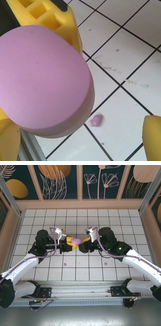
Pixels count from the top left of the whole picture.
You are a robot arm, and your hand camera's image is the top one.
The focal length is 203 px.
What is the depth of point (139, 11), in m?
0.458
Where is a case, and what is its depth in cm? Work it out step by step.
Location: (37, 82)
Edges: (7, 114), (74, 48)
Apparent size = sqrt((74 - 7)^2 + (114 - 48)^2) = 94 px
Actual size: about 3.9 cm
Depth = focal length * actual size / apparent size = 203 * 3.9 / 94 = 8.4 cm
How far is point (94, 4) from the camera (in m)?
0.538
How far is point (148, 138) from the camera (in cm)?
8.6
